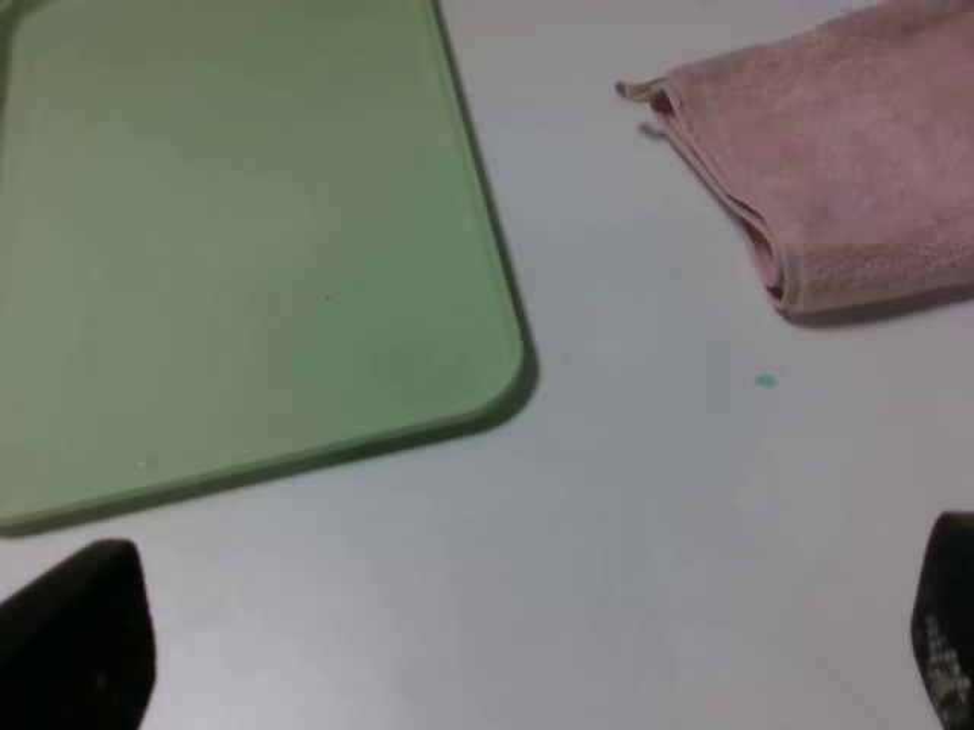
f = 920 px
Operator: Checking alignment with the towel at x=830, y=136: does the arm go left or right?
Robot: Right
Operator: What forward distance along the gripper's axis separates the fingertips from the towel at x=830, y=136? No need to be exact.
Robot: 0.35 m
